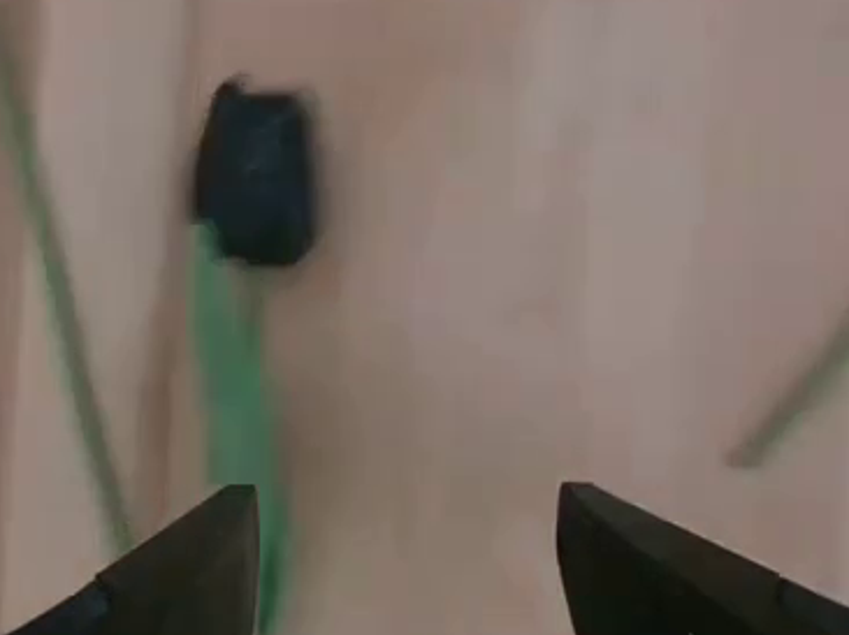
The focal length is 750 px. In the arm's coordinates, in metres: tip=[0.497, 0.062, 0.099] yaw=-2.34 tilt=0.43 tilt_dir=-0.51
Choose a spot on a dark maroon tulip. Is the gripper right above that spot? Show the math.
Dark maroon tulip: at (258, 174)
Spot straight below the gripper: (416, 474)
Gap right in the image ≈ -0.037 m
Gap up in the image ≈ 0.071 m
Image right, in the arm's axes = (cos(yaw), sin(yaw)) = (cos(-2.34), sin(-2.34)) = (-0.696, -0.718)
Image up, in the arm's axes = (-sin(yaw), cos(yaw)) = (0.718, -0.696)
Move = gap right * image right + gap up * image up = -0.037 * (-0.696, -0.718) + 0.071 * (0.718, -0.696) = (0.077, -0.023) m
Target = tip + move = (0.497, 0.062) + (0.077, -0.023) = (0.574, 0.039) m
Length of the move = sqrt(0.077^2 + (-0.023)^2) = 0.080 m
Lined up (within 0.02 m)? 0.080 >= 0.02, so no
